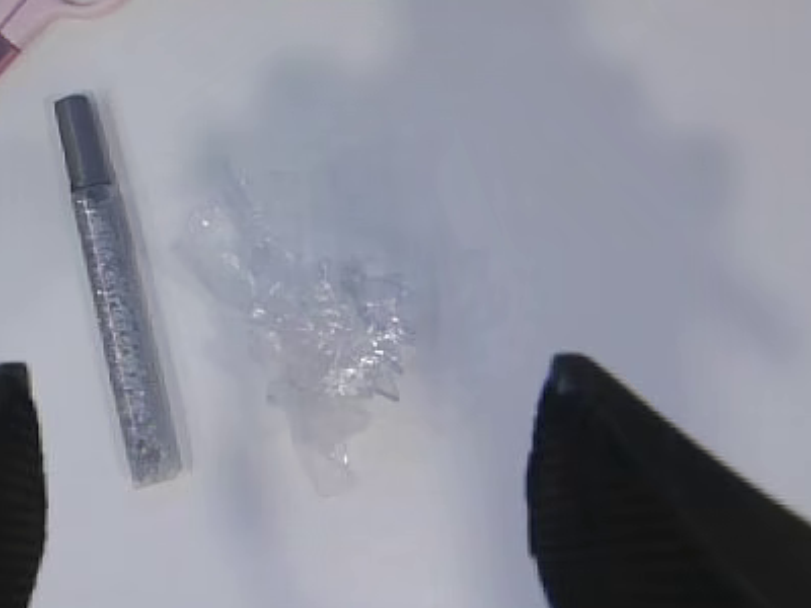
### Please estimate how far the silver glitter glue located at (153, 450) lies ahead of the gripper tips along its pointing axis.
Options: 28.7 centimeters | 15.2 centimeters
15.2 centimeters

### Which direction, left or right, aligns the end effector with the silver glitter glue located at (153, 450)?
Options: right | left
left

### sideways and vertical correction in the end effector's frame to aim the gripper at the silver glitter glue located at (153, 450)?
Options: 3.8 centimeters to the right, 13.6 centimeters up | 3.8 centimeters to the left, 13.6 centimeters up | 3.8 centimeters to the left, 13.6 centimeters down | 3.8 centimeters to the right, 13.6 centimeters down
3.8 centimeters to the left, 13.6 centimeters down

